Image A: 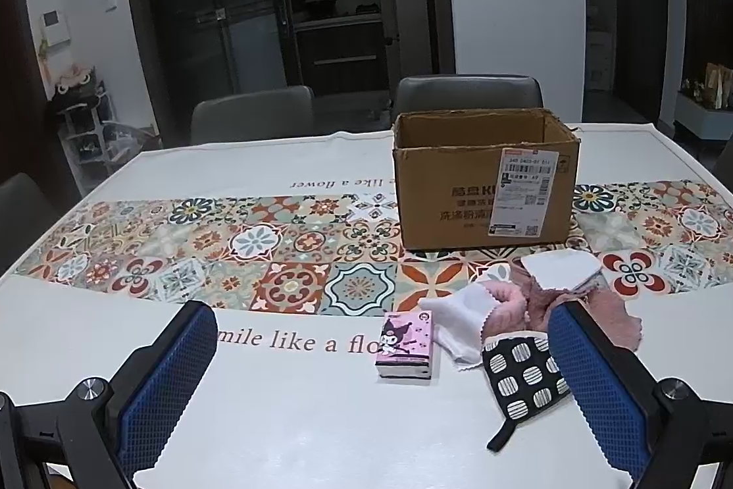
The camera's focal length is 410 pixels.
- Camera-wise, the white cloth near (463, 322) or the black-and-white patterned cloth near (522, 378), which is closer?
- the black-and-white patterned cloth
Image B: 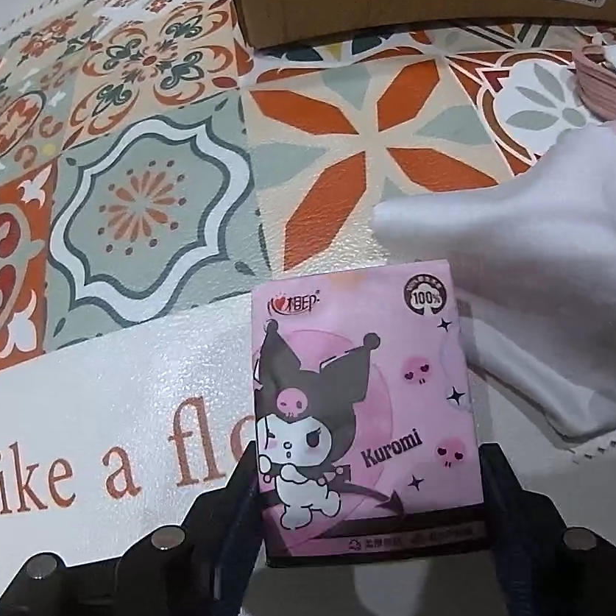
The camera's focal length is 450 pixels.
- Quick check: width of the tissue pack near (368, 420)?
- 5.0 centimeters
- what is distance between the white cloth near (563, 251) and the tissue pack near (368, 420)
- 5.8 centimeters
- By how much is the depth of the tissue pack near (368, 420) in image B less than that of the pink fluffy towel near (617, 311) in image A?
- 26.9 centimeters
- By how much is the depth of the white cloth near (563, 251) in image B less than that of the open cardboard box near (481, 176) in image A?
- 38.9 centimeters
